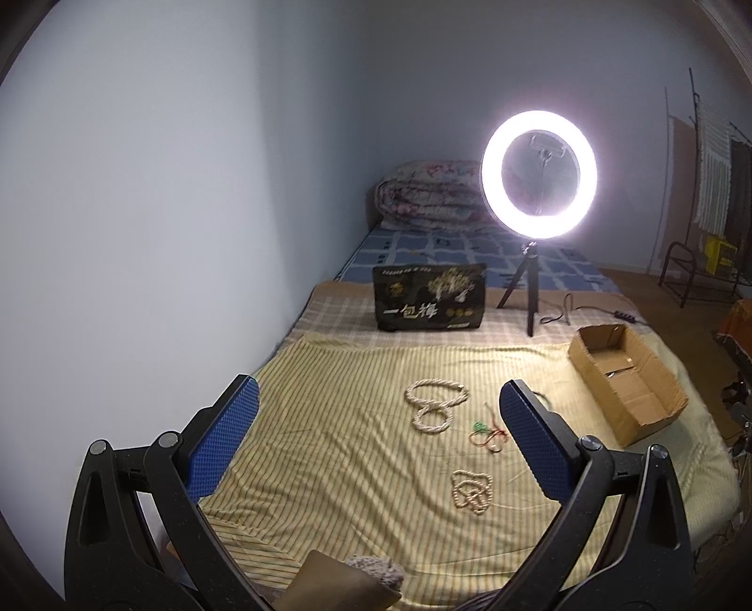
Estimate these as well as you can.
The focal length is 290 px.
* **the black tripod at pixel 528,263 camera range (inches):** 22.5
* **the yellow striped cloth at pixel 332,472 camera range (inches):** 13.3
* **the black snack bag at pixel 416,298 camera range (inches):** 23.7
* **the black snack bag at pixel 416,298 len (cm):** 23.6
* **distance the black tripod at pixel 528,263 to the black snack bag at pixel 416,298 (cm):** 26.4
